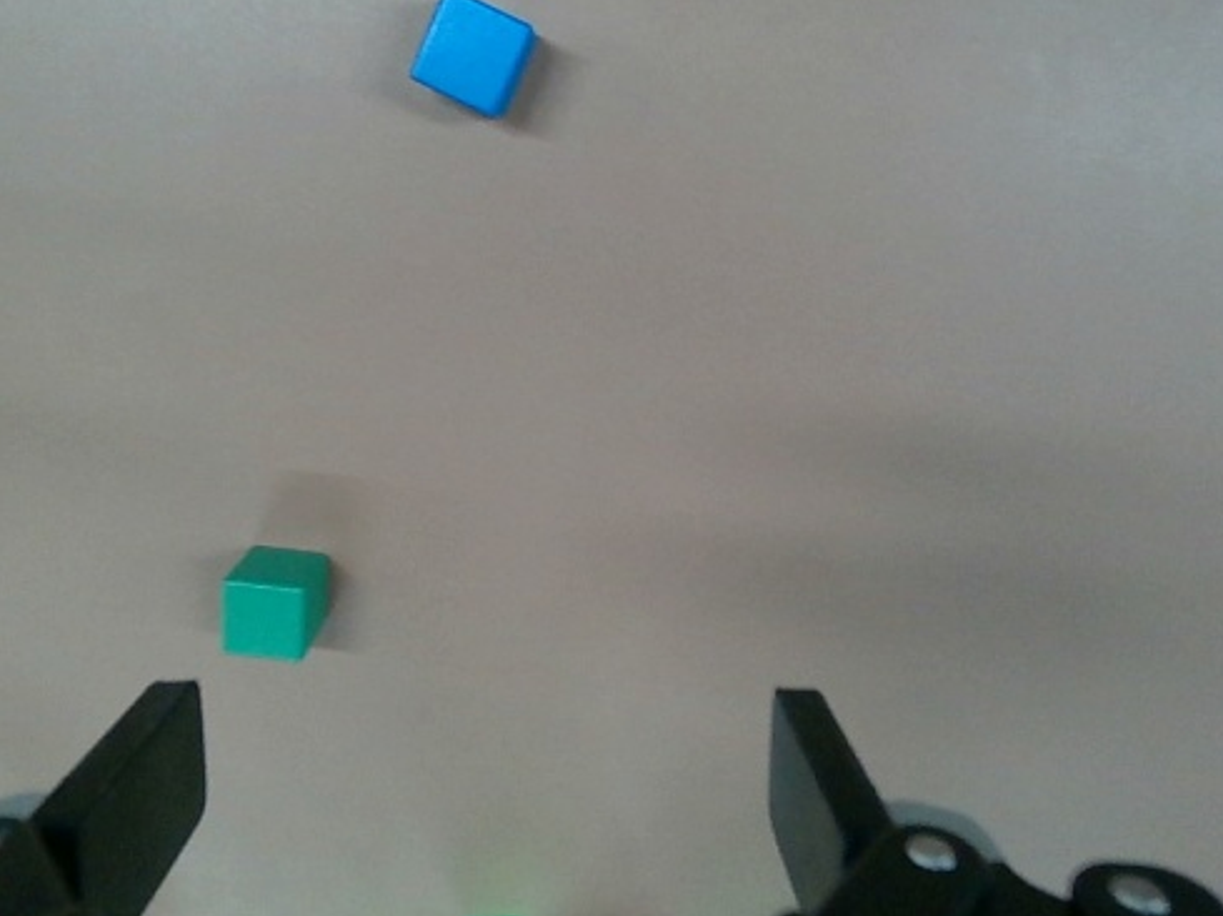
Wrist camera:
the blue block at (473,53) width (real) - 5.1 cm
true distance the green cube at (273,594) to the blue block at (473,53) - 32.8 cm
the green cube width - 6.1 cm
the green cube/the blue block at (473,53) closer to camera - The blue block
